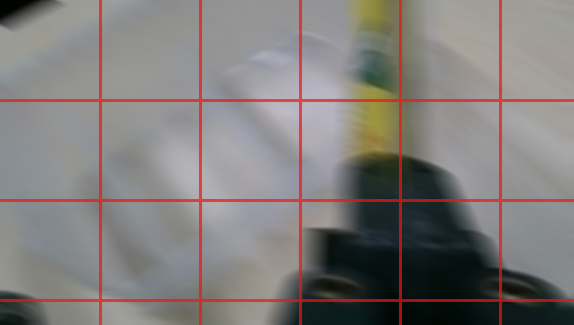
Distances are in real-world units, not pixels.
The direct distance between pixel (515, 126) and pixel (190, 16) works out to 22 centimeters.
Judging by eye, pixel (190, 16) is 36 centimeters from the camera.
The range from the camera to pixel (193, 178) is 37 centimeters.
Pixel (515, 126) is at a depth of 34 centimeters.
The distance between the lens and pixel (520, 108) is 34 centimeters.
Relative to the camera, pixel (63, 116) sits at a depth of 35 centimeters.
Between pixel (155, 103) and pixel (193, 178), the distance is 6 centimeters.
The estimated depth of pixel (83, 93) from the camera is 35 centimeters.
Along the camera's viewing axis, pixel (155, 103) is 38 centimeters out.
